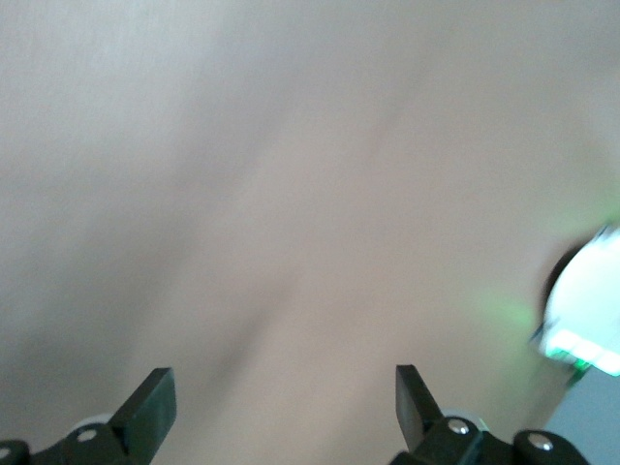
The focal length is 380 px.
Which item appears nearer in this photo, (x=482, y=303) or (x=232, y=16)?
(x=232, y=16)

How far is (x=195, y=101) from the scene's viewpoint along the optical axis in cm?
22.9

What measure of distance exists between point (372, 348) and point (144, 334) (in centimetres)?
20.6

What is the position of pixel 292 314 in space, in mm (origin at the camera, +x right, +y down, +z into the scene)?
(-17, 66, 307)

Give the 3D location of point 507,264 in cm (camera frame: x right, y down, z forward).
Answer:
(22.2, 3.5, 42.4)

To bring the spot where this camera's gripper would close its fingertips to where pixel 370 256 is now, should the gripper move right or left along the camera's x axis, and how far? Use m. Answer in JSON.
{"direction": "right", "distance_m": 0.061}

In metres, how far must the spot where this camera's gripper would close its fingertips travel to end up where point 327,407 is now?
0.221

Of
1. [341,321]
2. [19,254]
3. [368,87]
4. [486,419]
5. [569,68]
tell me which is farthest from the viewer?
[486,419]

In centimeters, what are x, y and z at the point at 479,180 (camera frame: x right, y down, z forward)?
(16.2, -5.2, 36.3)

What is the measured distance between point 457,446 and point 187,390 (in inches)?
9.38

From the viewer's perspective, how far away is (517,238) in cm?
41.9

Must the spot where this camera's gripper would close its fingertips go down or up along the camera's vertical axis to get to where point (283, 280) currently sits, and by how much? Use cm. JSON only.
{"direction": "up", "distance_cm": 2.3}

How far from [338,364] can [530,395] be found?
369mm

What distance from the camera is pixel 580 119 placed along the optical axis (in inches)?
16.11

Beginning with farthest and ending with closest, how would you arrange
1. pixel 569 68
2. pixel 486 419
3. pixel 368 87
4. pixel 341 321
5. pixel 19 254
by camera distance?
pixel 486 419 > pixel 569 68 > pixel 341 321 > pixel 368 87 > pixel 19 254

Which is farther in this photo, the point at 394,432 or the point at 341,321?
the point at 394,432

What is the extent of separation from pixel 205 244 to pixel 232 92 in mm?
102

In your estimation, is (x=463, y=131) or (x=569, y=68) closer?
(x=463, y=131)

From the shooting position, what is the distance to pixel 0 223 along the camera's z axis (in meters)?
0.202

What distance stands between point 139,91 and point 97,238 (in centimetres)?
9.1

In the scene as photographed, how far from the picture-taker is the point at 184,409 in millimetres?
286

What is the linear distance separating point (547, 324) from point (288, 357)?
37.0 cm

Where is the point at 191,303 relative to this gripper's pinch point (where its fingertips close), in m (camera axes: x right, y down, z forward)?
(-0.075, -0.010, 0.102)

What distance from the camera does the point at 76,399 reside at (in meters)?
0.246

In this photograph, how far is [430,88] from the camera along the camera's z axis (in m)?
0.306

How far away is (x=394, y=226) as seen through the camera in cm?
33.1

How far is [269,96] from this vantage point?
0.818 ft
